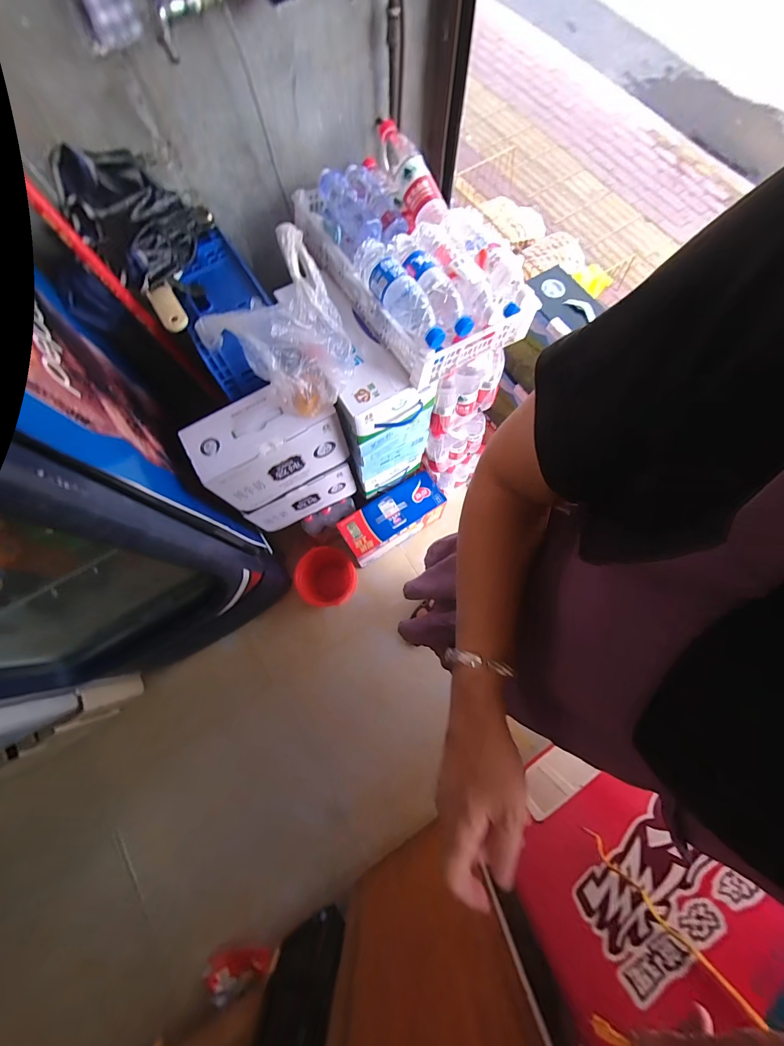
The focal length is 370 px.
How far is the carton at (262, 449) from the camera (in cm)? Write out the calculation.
Edges: (199, 479), (335, 410)
Physical span ≈ 33.3 cm
Span in pixels = √((335 - 199)² + (479 - 410)²) = 153 px
Distance from the camera = focal length × physical span / span in pixels = 370 × 33.3 / 153 = 80.5 cm
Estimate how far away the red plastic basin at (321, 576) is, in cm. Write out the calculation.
Edges: (293, 576), (357, 576)
Physical span ≈ 20.4 cm
Span in pixels = 357 - 293 = 64 px
Distance from the camera = focal length × physical span / span in pixels = 370 × 20.4 / 64 = 117.9 cm
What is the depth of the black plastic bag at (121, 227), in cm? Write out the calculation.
Edges: (49, 155), (190, 261)
Physical span ≈ 30.6 cm
Span in pixels = √((190 - 49)² + (261 - 155)²) = 176 px
Distance from the camera = focal length × physical span / span in pixels = 370 × 30.6 / 176 = 64.3 cm
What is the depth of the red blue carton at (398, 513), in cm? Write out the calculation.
Edges: (347, 547), (440, 489)
Physical span ≈ 35.6 cm
Span in pixels = √((440 - 347)² + (547 - 489)²) = 110 px
Distance from the camera = focal length × physical span / span in pixels = 370 × 35.6 / 110 = 119.7 cm
